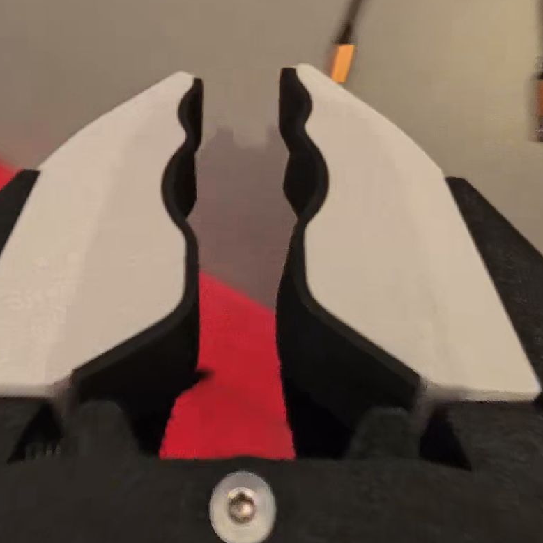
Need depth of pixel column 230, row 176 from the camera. The camera is 0.310 m from pixel column 230, row 176.
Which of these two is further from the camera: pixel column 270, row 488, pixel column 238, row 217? Pixel column 238, row 217, it's more distant.
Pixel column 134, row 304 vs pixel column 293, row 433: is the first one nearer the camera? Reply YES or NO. YES
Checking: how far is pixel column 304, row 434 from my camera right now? It's roughly 0.316 m from the lens.
